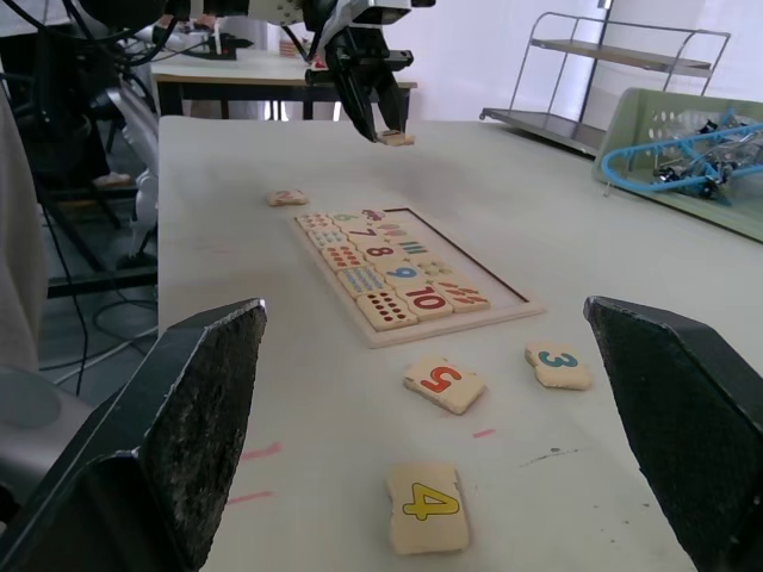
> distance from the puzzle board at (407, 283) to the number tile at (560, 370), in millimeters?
The vector from the puzzle board at (407, 283) to the number tile at (560, 370) has a length of 116 mm.
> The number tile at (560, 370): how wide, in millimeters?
The physical width of the number tile at (560, 370) comes out to 29 mm.
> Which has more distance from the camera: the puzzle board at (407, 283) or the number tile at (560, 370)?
When the number tile at (560, 370) and the puzzle board at (407, 283) are compared by camera distance, the farther is the puzzle board.
